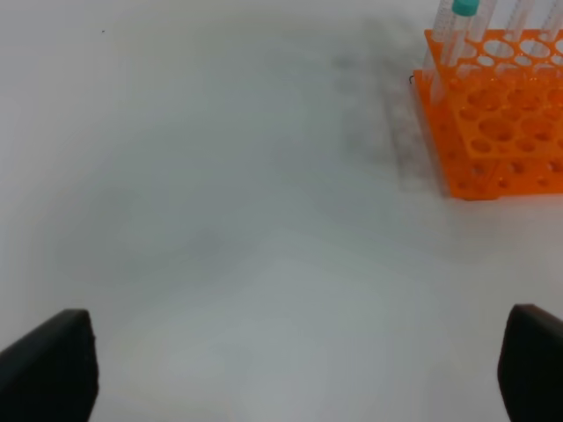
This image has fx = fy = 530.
Operator: Give me the range from the camera to the rack at [493, 122]. Measure in centimetres. Digits only.
Robot: 42.1
Operator: i need the depth for the spot at [194, 309]
Measure in centimetres. Digits only.
Robot: 37.3
Operator: Give me the range from the camera to the spot at [192, 299]. Measure in centimetres. Digits only.
Robot: 37.7
Operator: Depth estimate for the spot at [24, 41], please. Measure in centimetres. Digits only.
Robot: 54.2
